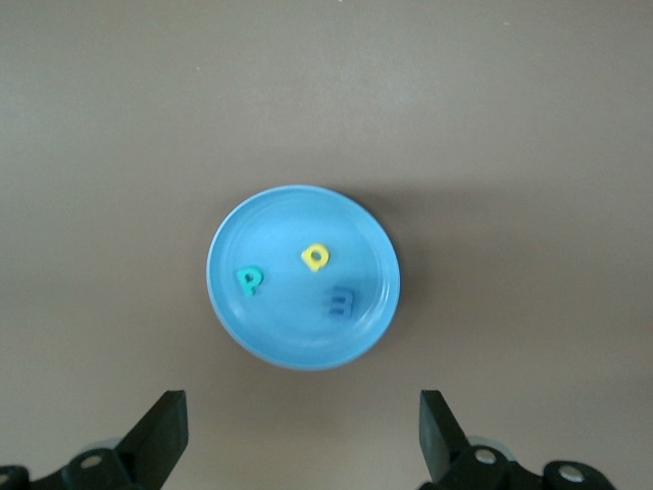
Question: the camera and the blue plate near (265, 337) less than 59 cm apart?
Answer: Yes

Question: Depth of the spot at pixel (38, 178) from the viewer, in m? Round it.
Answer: Somewhere near 0.42 m.

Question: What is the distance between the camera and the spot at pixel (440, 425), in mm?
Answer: 122 mm or so.

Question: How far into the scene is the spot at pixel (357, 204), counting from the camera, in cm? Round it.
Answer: 37 cm from the camera.

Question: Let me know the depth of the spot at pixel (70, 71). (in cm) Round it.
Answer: The camera is 39 cm from the spot at pixel (70, 71).

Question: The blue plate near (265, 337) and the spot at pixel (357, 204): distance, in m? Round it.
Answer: Close to 0.18 m.

